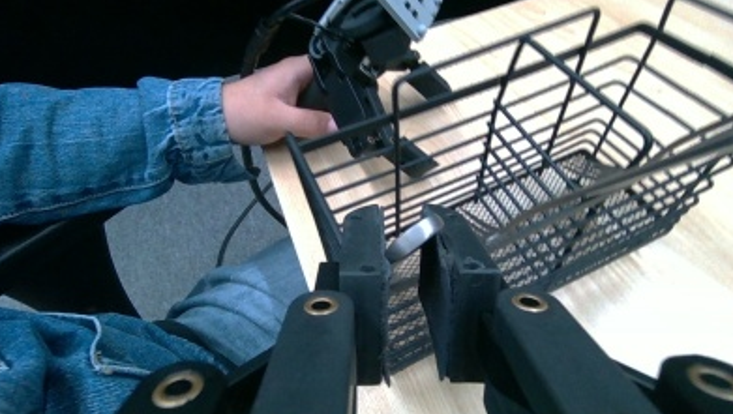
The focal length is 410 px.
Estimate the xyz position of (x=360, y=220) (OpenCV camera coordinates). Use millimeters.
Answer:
(-1, 3, 99)

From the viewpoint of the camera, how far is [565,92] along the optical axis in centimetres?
37.6

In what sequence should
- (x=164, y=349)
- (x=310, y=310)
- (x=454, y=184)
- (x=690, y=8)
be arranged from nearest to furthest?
(x=310, y=310), (x=164, y=349), (x=454, y=184), (x=690, y=8)

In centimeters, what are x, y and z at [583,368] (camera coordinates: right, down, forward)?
(2.9, 2.2, 5.4)

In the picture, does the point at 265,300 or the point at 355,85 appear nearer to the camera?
the point at 355,85

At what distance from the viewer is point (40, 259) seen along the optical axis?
1.079ft

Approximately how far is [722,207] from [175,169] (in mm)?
423

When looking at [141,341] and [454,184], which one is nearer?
[141,341]

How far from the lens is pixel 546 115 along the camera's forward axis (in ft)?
1.191

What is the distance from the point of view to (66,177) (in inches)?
12.37

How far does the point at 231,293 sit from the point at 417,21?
273mm

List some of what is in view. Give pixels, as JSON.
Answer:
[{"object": "basket", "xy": [552, 173]}, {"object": "long fork handle", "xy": [627, 177]}, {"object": "utensil", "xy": [415, 235]}]

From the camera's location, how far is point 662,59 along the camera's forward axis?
1.284ft

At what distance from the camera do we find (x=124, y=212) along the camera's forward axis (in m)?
1.239

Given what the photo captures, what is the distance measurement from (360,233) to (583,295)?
0.731 ft

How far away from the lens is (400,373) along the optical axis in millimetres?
240

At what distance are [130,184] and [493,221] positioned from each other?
29.5 cm

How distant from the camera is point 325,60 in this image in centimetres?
29.4
